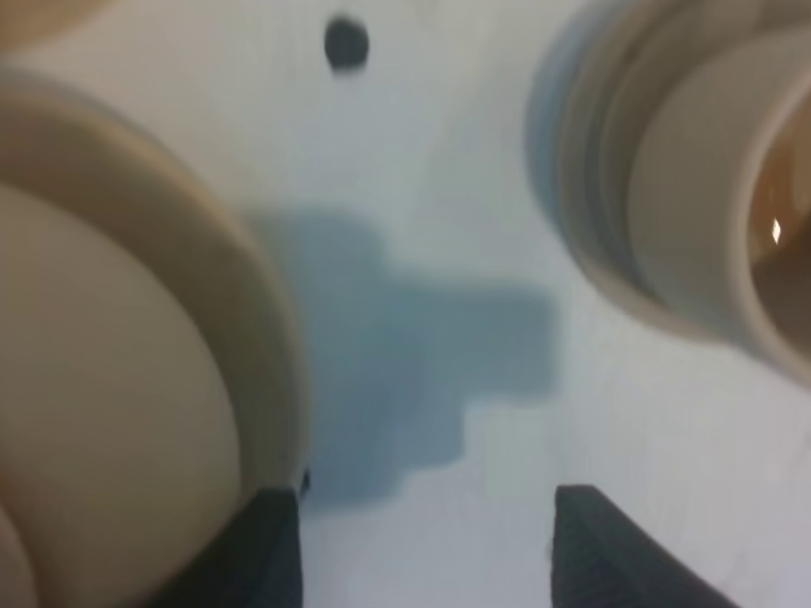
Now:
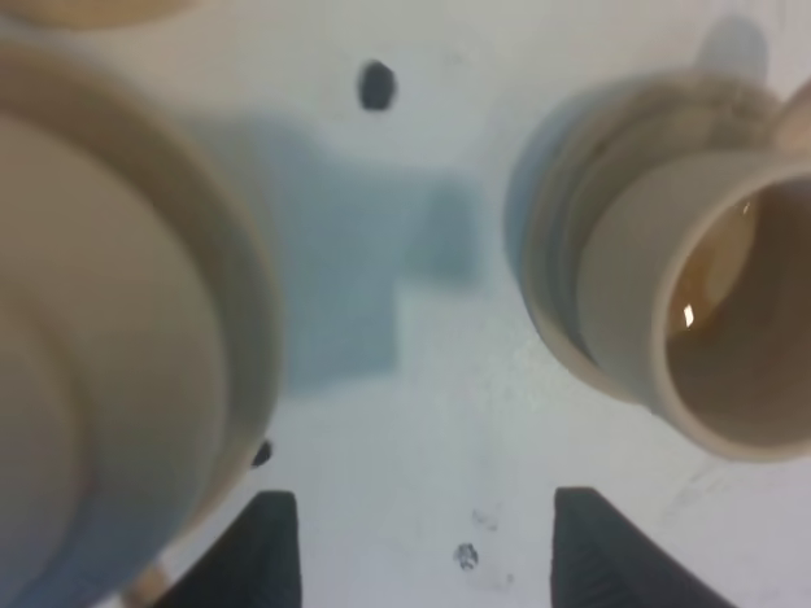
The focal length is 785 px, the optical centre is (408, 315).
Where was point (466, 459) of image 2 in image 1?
[538, 442]
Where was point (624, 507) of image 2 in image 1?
[734, 464]
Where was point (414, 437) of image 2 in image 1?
[474, 428]
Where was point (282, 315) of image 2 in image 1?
[297, 322]
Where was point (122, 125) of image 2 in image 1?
[72, 147]
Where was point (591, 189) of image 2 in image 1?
[623, 106]
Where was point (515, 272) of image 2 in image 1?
[553, 222]
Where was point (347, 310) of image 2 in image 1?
[367, 303]
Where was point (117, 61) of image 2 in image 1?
[50, 77]
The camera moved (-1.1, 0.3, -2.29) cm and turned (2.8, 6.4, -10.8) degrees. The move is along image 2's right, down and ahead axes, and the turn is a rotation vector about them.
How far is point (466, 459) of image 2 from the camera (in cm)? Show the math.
In image 1: (538, 442)
Lens distortion: small
Without the rotation = (538, 442) rotated by (-2.8, -6.4, 10.8) degrees = (421, 494)
Shift in x = 421 - 466 = -45 px
Pixels from centre = 421 - 408 = 13 px
Depth = (focal length * move right - pixels from centre * move ahead) / shift = (785 * (-1.1) - 13 * (-2.29)) / (-45) = (-863.5 - (-29.77)) / (-45) = -833.73 / (-45) = 18.5 cm
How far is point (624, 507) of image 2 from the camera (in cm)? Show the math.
In image 1: (734, 464)
Lens distortion: small
Without the rotation = (734, 464) rotated by (-2.8, -6.4, 10.8) degrees = (603, 547)
Shift in y = 547 - 507 = 40 px
Pixels from centre = 547 - 315 = 232 px
Depth = (focal length * move down - pixels from centre * move ahead) / shift = (785 * 0.3 - 232 * (-2.29)) / 40 = (235.5 - (-531.28)) / 40 = 766.78 / 40 = 19.2 cm
